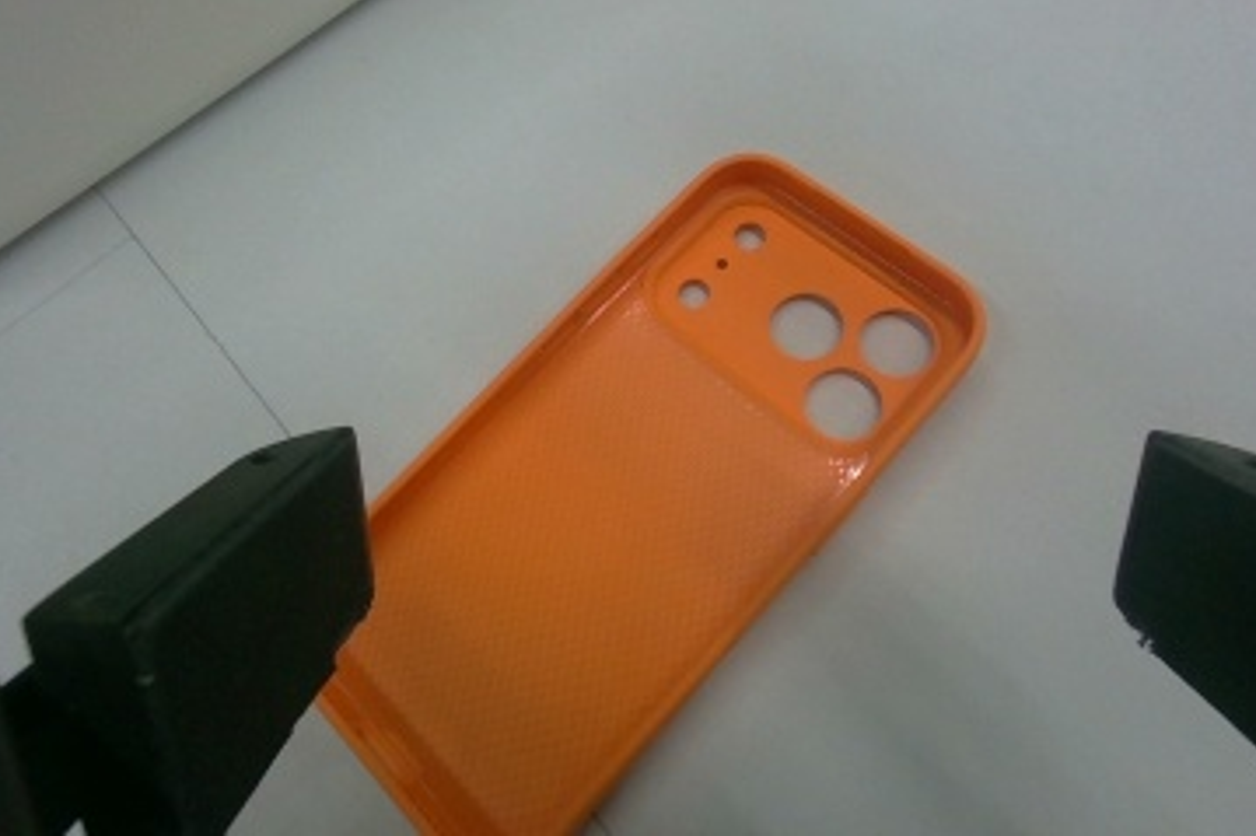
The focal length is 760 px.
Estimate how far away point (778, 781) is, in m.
0.145
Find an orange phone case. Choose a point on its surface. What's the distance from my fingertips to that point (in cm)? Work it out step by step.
Where the fingertips would meet: at (730, 459), depth: about 11.2 cm
Orange phone case: at (666, 522), depth: about 16.2 cm
Forward = object depth - fingertip depth = 16.2 - 11.2 = 5.0 cm
Right of the fingertips: about -1.0 cm
Down from the fingertips: about 1.6 cm
Straight-line distance = sqrt(forward^2 + right^2 + down^2) = sqrt(5.0^2 + (-1.0)^2 + 1.6^2) = 5.3 cm
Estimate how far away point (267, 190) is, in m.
0.207
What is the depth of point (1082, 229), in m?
0.180
